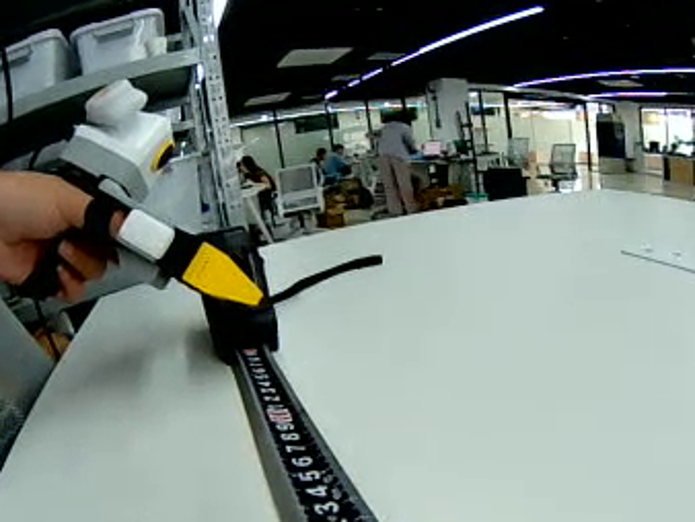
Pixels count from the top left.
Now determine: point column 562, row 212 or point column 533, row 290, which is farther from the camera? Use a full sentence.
Comparing point column 562, row 212 with point column 533, row 290, the object at greater depth is point column 562, row 212.
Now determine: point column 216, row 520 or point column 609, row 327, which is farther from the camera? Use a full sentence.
Comparing point column 216, row 520 with point column 609, row 327, the object at greater depth is point column 609, row 327.
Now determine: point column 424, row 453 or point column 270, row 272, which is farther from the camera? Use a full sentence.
Comparing point column 424, row 453 with point column 270, row 272, the object at greater depth is point column 270, row 272.
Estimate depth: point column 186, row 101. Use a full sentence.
Point column 186, row 101 lies at roughly 159.3 centimeters from the camera.
